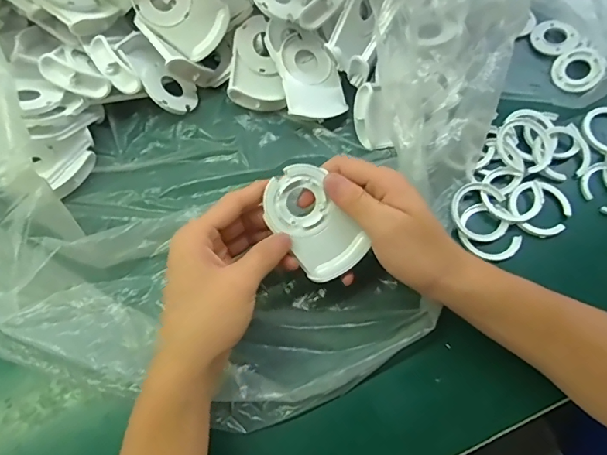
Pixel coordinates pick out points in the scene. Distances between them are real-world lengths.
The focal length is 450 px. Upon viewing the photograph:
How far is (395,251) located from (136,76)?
27.3 centimetres

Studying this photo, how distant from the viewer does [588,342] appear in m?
0.291

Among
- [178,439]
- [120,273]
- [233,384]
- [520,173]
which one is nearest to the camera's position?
[178,439]

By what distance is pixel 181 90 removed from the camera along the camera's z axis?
0.426 metres

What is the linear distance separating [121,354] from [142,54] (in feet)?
0.874

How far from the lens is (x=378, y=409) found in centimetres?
33.6

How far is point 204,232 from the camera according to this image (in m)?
0.292

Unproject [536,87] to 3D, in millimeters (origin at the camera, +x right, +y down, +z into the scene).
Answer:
(230, -139, 450)

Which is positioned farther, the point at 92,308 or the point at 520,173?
the point at 520,173

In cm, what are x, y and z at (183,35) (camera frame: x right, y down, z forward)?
(-11.0, -17.6, 40.9)

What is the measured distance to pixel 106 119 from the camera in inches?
16.49

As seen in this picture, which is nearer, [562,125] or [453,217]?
[453,217]

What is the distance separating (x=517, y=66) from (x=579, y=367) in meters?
0.303

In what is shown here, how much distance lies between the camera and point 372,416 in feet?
1.097

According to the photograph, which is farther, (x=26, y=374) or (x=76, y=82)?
(x=76, y=82)

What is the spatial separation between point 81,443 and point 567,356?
34.1cm

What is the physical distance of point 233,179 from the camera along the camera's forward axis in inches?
15.64

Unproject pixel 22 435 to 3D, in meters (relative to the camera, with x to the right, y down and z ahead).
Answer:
(-0.203, 0.150, 0.322)

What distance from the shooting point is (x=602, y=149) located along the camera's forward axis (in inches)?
16.55

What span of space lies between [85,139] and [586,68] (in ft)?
1.577

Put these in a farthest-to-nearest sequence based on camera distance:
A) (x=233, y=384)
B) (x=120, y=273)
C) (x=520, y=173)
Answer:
(x=520, y=173)
(x=120, y=273)
(x=233, y=384)

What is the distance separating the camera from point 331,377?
1.060 ft

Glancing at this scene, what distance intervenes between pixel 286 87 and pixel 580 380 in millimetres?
321
